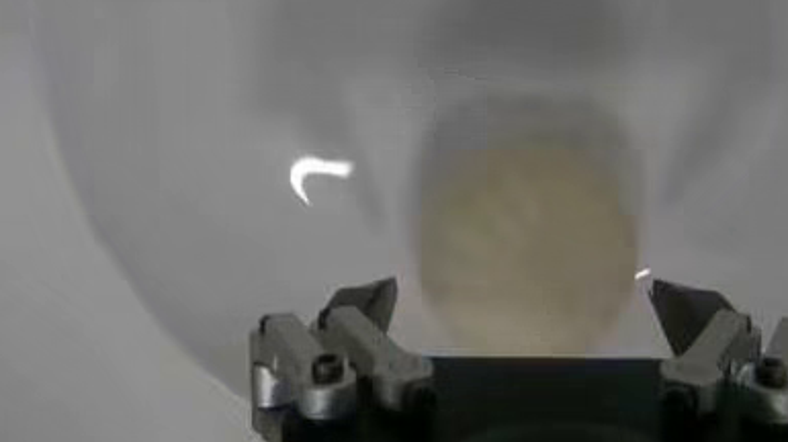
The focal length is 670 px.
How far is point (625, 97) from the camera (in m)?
0.260
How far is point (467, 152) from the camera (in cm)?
25.8
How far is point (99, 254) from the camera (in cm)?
25.3
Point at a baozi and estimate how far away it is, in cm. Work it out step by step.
Position in the image: (522, 246)
Edges: (420, 247), (635, 247)
Span in the image = 635 - 420 = 215 px
Real span ≈ 8.6 cm
Depth = focal length · real span / span in the image = 670 · 8.6 / 215 = 26.8 cm
